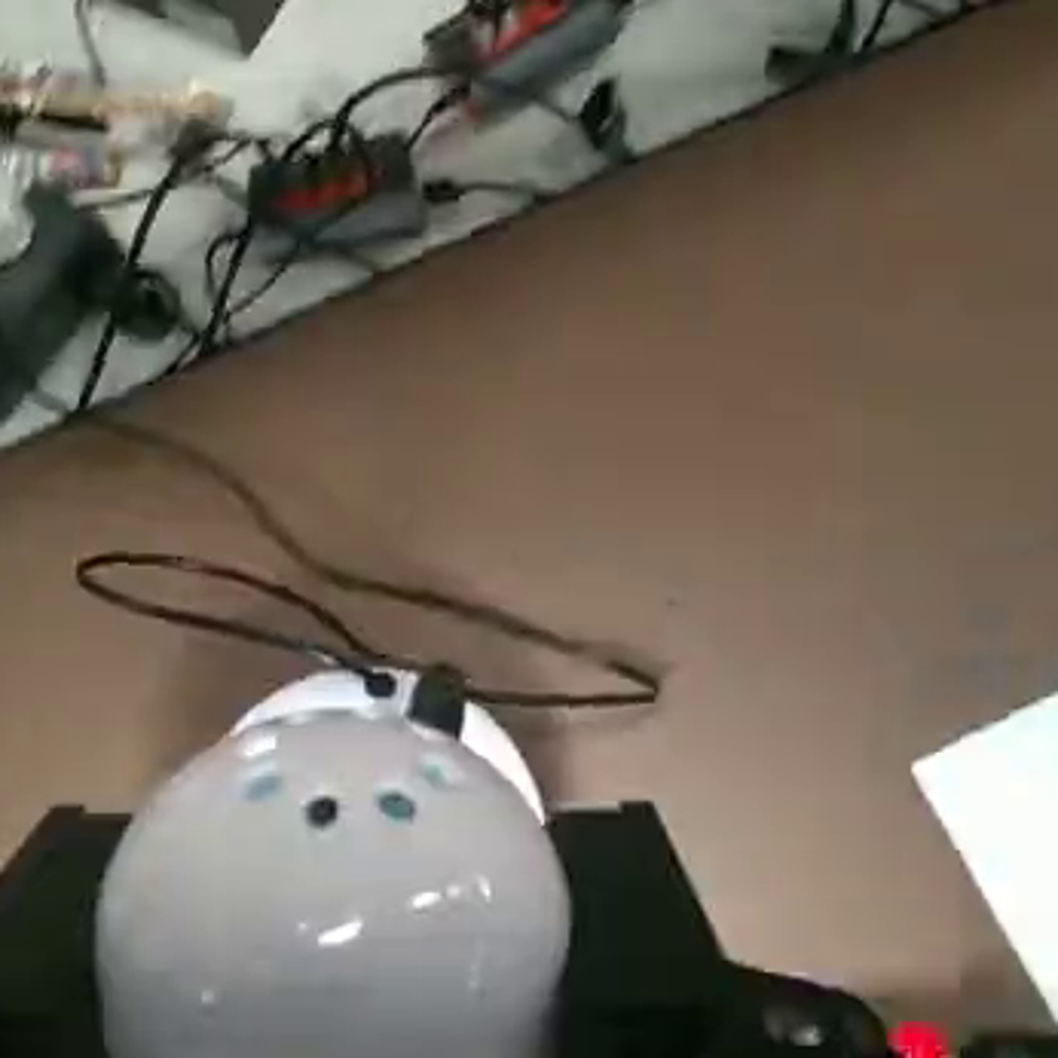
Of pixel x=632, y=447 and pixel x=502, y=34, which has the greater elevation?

pixel x=502, y=34

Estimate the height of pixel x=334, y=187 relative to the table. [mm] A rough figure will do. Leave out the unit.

25

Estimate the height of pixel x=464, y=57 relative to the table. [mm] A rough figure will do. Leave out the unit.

35

